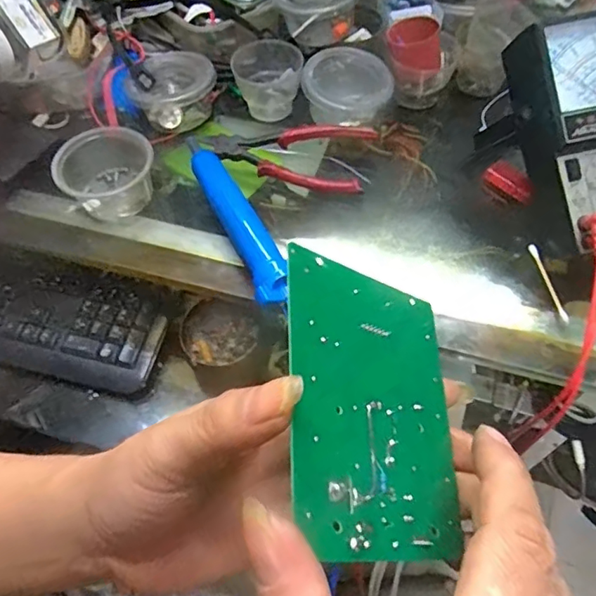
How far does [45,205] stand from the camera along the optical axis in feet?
1.524

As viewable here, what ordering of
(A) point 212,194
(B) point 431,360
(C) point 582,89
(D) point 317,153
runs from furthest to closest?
(D) point 317,153 > (A) point 212,194 > (C) point 582,89 > (B) point 431,360

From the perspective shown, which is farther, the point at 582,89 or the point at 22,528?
the point at 582,89

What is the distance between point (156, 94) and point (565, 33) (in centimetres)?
32.7

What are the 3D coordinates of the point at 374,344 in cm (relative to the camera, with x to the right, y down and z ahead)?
(3.1, 1.9, 22.4)

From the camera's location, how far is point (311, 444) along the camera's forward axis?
0.181 metres

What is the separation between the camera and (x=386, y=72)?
48.5 cm

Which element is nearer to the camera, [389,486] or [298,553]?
[298,553]

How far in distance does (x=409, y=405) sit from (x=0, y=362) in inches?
17.41

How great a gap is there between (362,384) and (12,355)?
42.9 centimetres

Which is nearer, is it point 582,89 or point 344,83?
point 582,89

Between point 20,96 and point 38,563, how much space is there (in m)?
0.394

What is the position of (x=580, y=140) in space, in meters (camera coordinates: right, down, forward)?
(0.195, -0.108, 0.377)

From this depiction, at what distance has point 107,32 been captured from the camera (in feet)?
1.648

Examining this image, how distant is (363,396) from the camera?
0.683ft

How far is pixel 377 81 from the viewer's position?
1.599 feet

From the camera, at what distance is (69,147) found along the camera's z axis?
1.433 ft

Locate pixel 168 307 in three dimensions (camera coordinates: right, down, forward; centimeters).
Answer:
(-12.3, 0.9, 52.0)

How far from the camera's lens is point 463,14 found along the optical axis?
508mm

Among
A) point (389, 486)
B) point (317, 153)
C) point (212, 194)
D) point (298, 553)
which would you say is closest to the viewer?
point (298, 553)

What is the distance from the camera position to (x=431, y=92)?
50.7 cm

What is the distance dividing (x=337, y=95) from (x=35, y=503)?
0.393m

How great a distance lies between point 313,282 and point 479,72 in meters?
0.400
